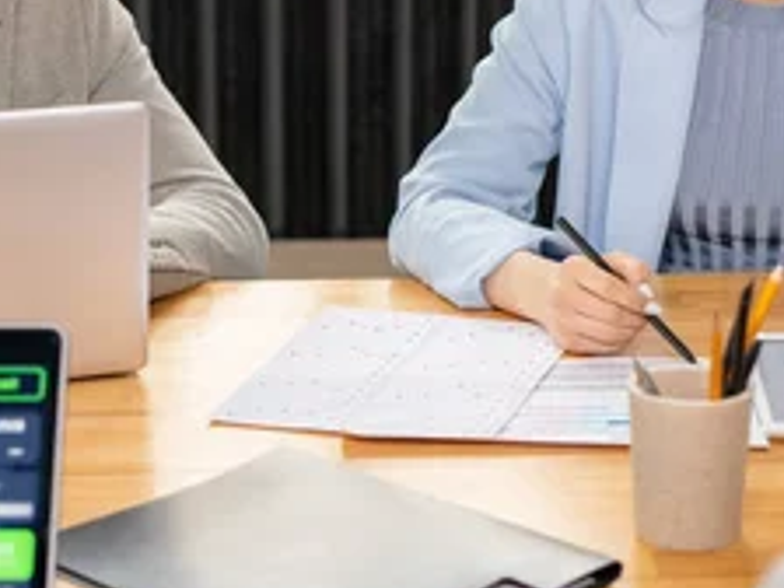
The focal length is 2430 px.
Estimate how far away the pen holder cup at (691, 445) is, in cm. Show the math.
Edge pixels: (691, 365), (691, 552)
Real span ≈ 11.3 cm
Apparent span = 552 - 365 = 187 px
Depth = focal length * real span / apparent span = 2430 * 11.3 / 187 = 146.8 cm
